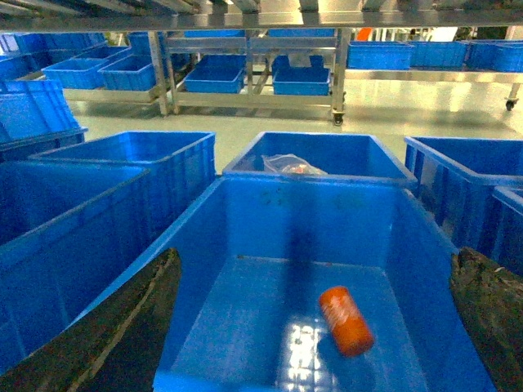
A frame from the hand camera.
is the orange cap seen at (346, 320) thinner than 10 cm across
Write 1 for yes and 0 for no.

1

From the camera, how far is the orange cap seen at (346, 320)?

approx. 0.424 m

